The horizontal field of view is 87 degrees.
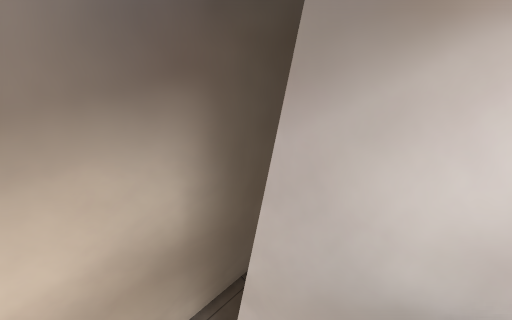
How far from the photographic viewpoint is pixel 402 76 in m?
0.202

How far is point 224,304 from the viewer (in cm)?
120.3

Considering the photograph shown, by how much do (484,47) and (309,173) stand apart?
7.20 inches

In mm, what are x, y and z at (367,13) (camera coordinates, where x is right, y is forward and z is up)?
(83, 203, 109)

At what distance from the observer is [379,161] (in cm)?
24.1

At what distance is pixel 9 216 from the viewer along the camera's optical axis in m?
0.406

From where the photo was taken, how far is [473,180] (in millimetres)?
194

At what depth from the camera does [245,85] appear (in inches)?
24.20

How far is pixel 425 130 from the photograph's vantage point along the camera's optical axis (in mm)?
204

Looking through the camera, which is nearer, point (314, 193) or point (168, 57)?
point (314, 193)

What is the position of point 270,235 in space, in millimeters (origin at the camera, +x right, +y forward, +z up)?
(22, 416, -115)

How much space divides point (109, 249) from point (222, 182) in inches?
12.21

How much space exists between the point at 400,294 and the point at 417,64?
0.225 m

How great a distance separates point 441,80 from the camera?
18.5 centimetres

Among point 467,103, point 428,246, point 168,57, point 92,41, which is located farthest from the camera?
point 168,57

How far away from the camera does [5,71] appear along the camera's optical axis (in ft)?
1.036

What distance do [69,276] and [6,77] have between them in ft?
1.357

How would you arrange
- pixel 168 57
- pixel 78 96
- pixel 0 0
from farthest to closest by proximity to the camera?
pixel 168 57 > pixel 78 96 > pixel 0 0

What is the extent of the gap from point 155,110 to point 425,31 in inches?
16.56

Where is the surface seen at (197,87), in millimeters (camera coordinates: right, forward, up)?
(-112, 523, 139)

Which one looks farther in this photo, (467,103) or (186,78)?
(186,78)

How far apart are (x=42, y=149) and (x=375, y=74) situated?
43.7 centimetres
